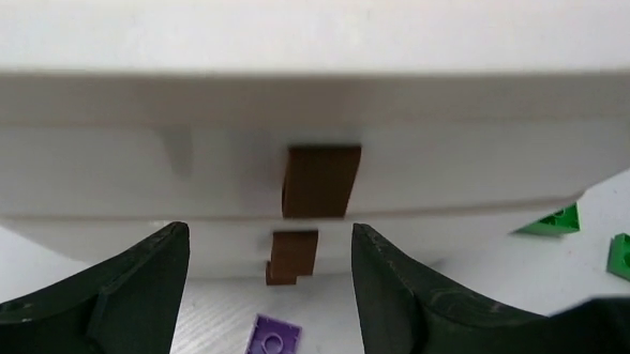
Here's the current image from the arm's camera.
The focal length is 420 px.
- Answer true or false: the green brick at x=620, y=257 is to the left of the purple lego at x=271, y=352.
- false
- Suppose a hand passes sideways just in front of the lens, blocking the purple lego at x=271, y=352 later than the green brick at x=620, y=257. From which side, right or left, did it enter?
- right
